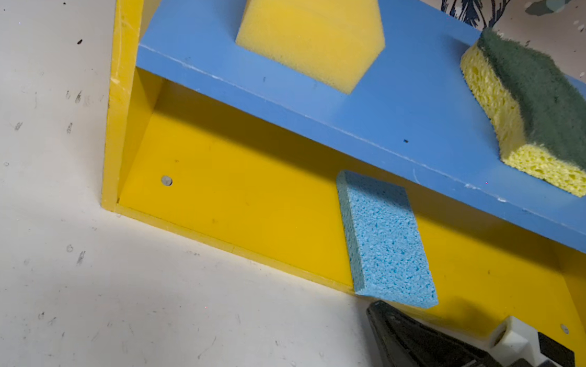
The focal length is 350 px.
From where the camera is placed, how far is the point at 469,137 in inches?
10.01

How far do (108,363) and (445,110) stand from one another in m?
0.266

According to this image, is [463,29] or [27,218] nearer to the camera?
[27,218]

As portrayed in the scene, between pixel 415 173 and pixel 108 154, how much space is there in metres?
0.183

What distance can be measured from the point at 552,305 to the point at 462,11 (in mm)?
364

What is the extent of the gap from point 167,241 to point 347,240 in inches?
6.54

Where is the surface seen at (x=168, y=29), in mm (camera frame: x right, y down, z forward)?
(-64, -73, 178)

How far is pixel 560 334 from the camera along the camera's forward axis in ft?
1.360

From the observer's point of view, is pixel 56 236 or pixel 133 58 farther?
pixel 56 236

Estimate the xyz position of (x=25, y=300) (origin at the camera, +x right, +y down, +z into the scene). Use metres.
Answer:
(-0.173, 0.070, 0.192)

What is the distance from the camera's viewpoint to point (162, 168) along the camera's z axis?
28.9 centimetres

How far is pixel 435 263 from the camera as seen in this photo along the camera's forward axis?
387mm

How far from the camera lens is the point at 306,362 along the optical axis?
0.269 metres

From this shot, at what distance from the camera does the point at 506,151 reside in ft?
0.837

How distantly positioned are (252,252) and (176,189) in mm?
81

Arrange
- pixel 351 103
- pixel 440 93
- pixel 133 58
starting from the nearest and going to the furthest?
1. pixel 133 58
2. pixel 351 103
3. pixel 440 93

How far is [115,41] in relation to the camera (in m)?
0.160

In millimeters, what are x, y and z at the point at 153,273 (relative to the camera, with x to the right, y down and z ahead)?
(-105, 63, 246)

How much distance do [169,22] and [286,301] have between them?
209mm

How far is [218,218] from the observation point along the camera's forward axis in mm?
289

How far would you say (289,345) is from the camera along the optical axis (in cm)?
27.0

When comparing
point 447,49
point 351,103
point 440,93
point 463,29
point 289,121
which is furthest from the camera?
point 463,29

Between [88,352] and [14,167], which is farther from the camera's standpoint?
[14,167]
